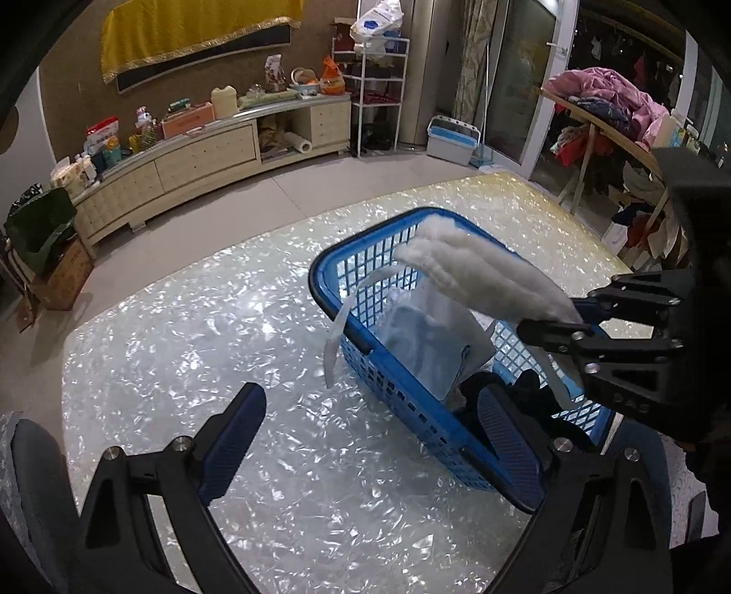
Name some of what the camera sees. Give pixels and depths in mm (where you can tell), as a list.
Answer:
- blue basket [366, 356]: 181 mm
- pale blue cloth [425, 347]: 233 mm
- shimmering table [182, 342]: 308 mm
- thin white strip [336, 334]

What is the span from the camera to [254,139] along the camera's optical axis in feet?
3.946

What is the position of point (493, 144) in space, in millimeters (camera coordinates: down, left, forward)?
(-1304, -1000, 1830)

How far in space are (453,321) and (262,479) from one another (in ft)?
0.778

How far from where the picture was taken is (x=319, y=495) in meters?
0.222

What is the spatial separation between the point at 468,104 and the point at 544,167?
75.5cm

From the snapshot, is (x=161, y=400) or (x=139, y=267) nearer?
(x=161, y=400)

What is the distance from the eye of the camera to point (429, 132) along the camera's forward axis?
5.244 feet

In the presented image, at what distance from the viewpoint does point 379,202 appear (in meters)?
0.518

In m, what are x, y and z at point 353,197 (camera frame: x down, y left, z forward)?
(-0.537, 0.076, 1.316)

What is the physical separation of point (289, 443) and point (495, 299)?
233 millimetres

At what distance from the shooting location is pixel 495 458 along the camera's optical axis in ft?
0.442

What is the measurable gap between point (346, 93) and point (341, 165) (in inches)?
18.27

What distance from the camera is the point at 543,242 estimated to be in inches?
19.37

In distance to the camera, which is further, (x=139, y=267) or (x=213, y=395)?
(x=139, y=267)

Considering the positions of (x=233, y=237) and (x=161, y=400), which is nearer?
(x=161, y=400)

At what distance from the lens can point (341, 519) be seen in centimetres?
20.9

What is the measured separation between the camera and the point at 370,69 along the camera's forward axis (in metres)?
1.179
